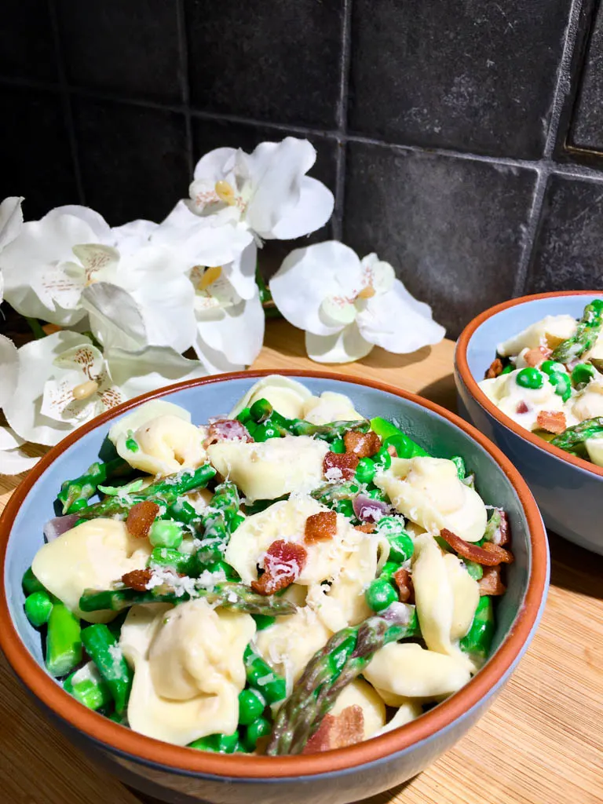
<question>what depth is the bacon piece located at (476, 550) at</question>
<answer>31.2cm.</answer>
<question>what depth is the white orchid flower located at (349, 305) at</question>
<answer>46.8cm.</answer>
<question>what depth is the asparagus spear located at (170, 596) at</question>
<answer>29.1cm.</answer>
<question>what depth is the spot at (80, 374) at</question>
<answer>40.2cm.</answer>
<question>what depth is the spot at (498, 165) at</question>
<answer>43.8cm.</answer>
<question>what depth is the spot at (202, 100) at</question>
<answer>51.8cm.</answer>
